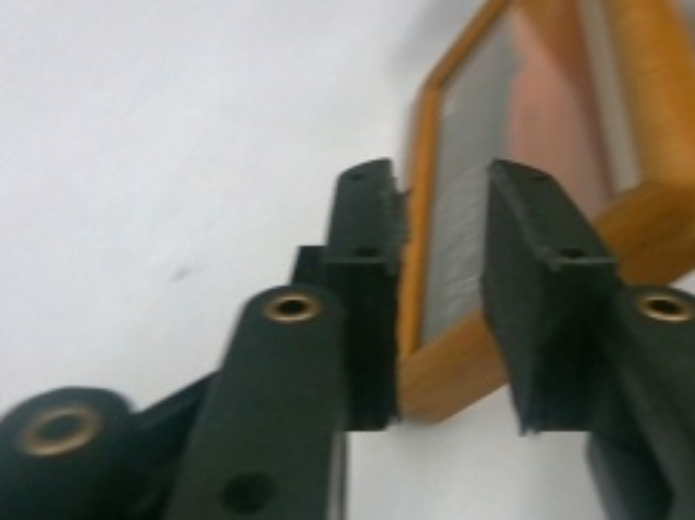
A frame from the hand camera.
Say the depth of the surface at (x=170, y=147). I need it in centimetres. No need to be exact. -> 28 centimetres
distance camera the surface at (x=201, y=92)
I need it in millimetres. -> 306 millimetres
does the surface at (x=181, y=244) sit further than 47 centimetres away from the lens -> no
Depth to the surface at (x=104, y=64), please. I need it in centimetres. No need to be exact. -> 32 centimetres
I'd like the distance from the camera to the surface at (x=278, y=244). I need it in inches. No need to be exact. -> 10 inches
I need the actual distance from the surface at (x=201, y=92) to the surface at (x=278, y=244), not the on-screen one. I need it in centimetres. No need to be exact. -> 10 centimetres
